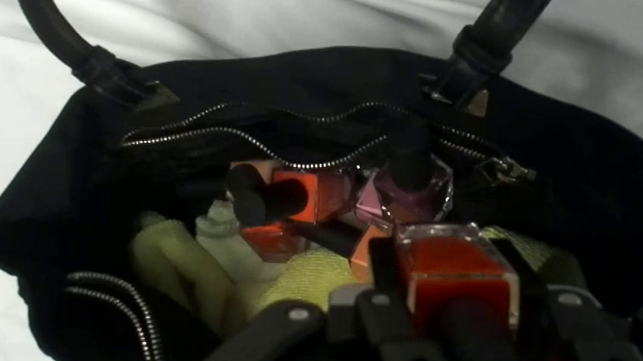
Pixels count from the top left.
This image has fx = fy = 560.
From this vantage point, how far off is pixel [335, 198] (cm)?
28.2 cm.
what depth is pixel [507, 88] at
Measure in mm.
192 mm.
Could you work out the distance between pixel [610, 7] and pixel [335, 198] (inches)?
6.0 in.
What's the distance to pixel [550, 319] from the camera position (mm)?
119 mm.
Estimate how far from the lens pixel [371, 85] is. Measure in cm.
21.9 cm.
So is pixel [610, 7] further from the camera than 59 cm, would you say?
No.
